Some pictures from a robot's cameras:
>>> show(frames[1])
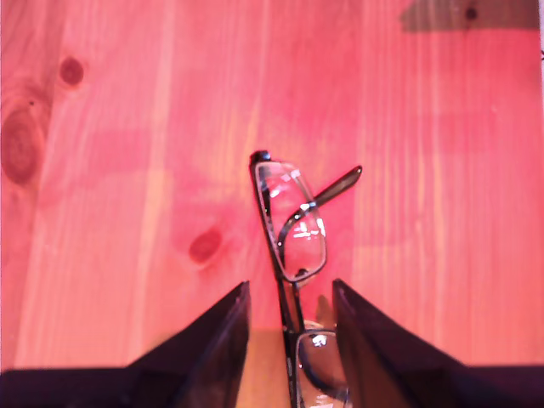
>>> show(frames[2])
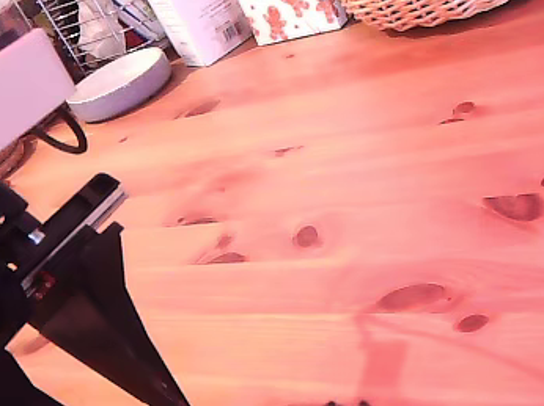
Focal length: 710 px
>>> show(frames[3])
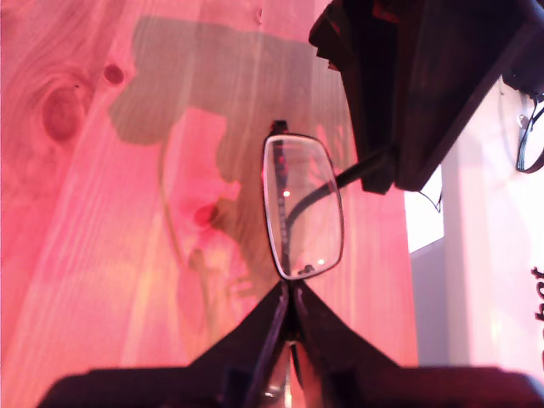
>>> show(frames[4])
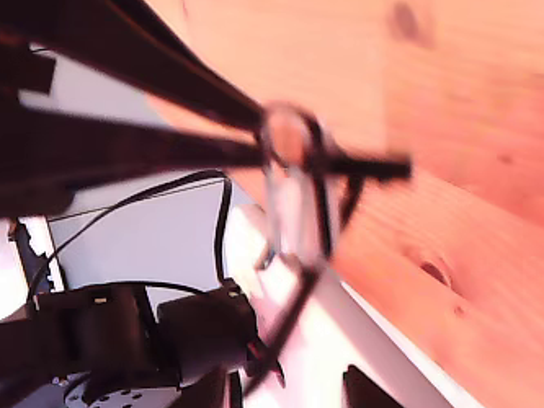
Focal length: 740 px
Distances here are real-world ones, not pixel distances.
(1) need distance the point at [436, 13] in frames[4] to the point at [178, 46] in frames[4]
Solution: 11.6 centimeters
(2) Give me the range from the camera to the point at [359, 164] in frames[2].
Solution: 50.0 centimeters
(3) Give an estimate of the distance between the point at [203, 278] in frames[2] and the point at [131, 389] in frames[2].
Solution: 16.5 centimeters
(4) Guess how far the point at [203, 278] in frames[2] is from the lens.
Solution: 46.2 centimeters
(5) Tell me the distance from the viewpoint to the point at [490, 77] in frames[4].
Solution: 23.8 centimeters
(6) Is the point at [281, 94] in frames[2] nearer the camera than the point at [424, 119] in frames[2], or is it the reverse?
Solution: the point at [424, 119] in frames[2]
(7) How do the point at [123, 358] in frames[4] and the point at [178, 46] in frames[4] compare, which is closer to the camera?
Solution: the point at [178, 46] in frames[4]
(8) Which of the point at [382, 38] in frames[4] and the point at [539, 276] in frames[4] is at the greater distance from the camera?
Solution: the point at [382, 38] in frames[4]
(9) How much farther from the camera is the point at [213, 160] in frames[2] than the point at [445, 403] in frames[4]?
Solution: 28.8 centimeters
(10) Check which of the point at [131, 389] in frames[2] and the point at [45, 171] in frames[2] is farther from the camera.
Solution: the point at [45, 171] in frames[2]
